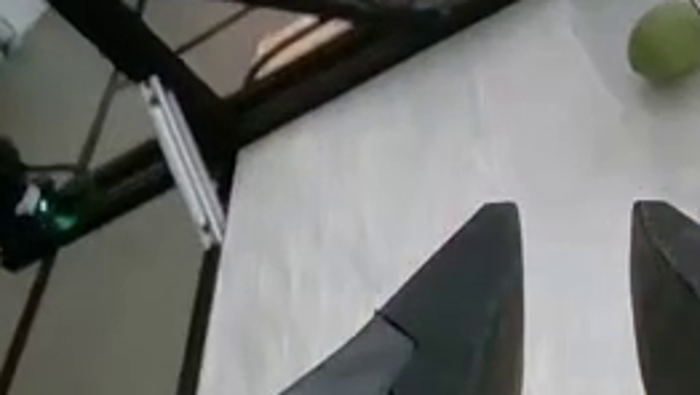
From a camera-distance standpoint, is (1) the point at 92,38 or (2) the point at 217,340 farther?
(1) the point at 92,38

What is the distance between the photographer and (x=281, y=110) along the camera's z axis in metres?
0.833

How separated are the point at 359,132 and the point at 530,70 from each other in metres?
0.166

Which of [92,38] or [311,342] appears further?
[92,38]

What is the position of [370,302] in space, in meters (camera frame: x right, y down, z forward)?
(0.016, 0.070, 0.603)

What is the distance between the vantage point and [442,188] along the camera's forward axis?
0.635 m

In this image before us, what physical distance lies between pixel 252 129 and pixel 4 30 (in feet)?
12.627

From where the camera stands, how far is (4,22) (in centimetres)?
428.9

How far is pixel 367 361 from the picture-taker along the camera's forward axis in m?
0.068

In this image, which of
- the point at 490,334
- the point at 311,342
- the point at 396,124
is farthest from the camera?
the point at 396,124

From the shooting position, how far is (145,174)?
882 mm

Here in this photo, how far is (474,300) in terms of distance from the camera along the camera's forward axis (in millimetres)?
78

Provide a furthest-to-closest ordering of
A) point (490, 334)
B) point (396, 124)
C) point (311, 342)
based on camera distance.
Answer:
1. point (396, 124)
2. point (311, 342)
3. point (490, 334)

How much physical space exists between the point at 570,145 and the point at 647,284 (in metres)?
0.496

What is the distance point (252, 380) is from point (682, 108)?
0.344 meters

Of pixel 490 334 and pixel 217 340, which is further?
pixel 217 340

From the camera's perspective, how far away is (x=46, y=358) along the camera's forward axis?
2.487 metres

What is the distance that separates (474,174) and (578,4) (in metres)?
0.177

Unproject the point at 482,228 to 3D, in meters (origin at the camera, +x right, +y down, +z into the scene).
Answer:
(0.015, 0.003, 0.097)

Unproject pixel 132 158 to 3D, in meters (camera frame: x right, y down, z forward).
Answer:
(-0.210, -0.041, 0.904)

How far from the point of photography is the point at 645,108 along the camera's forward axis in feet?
1.816

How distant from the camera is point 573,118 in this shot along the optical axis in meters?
0.594

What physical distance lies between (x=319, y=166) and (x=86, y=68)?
3.124 m
